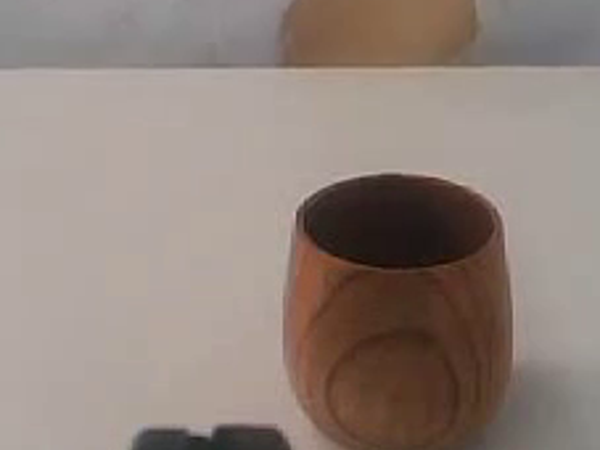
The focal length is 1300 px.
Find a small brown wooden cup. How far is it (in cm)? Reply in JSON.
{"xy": [397, 305], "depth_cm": 39.6}
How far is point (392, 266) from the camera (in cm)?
45.1
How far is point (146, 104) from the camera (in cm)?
72.9
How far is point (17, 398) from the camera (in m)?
0.47
